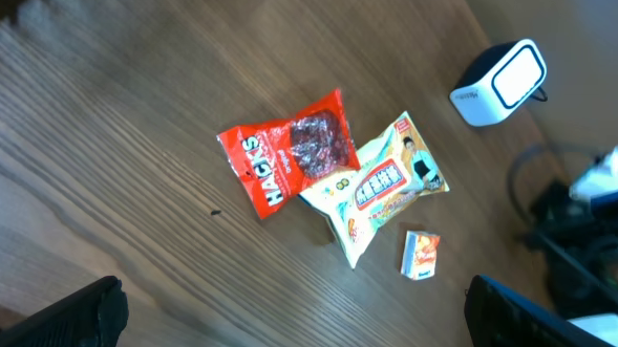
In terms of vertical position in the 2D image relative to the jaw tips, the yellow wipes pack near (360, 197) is further up.
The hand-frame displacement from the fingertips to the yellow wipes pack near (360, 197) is 9 cm to the right, 16 cm down and 34 cm forward.
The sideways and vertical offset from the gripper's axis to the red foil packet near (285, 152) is 1 cm to the left and 9 cm down.
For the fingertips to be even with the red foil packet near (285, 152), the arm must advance 31 cm.
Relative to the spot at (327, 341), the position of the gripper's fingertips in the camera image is higher.
